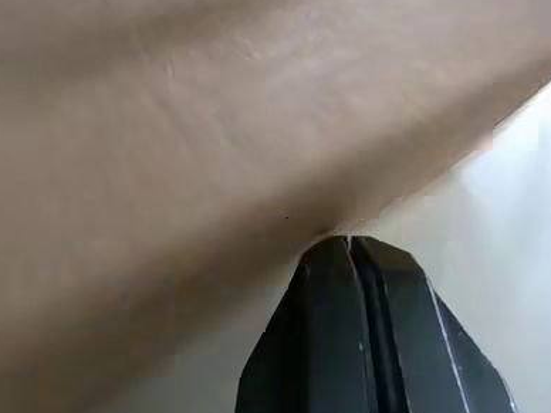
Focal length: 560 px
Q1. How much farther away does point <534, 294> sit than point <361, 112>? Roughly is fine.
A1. about 6 cm

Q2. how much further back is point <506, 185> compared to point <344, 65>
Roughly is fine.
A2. about 7 cm

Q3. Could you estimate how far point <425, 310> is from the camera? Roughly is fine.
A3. about 7 cm

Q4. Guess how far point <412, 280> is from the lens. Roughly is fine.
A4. about 7 cm

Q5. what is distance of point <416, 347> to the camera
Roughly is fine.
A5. about 6 cm

